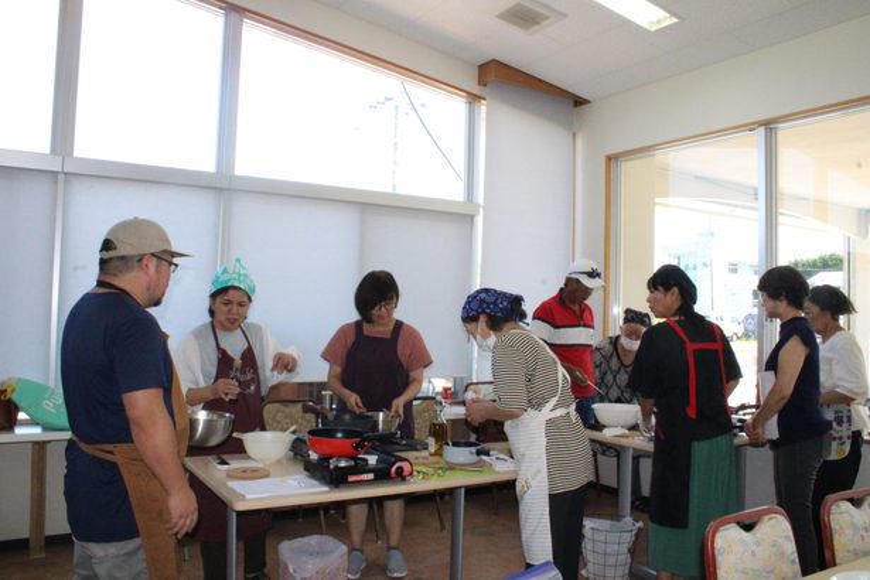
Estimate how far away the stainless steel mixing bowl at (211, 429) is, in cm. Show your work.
Edges: (189, 429), (232, 429)
True size ≈ 14.5 cm
Apparent size = 232 - 189 = 43 px
Focal length ≈ 650 px
Distance from the camera = focal length * true size / apparent size = 650 * 14.5 / 43 = 219.2 cm
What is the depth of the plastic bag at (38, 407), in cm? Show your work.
Edges: (0, 382), (68, 420)
True size ≈ 38.6 cm
Apparent size = sqrt((68 - 0)^2 + (420 - 382)^2) = 78 px
Distance from the camera = focal length * true size / apparent size = 650 * 38.6 / 78 = 321.7 cm
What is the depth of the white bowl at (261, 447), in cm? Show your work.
Edges: (235, 436), (294, 434)
True size ≈ 20.2 cm
Apparent size = sqrt((294 - 235)^2 + (436 - 434)^2) = 59 px
Distance from the camera = focal length * true size / apparent size = 650 * 20.2 / 59 = 222.5 cm
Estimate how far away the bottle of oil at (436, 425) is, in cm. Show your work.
Edges: (438, 397), (438, 455)
True size ≈ 22.8 cm
Apparent size = 455 - 397 = 58 px
Distance from the camera = focal length * true size / apparent size = 650 * 22.8 / 58 = 255.5 cm
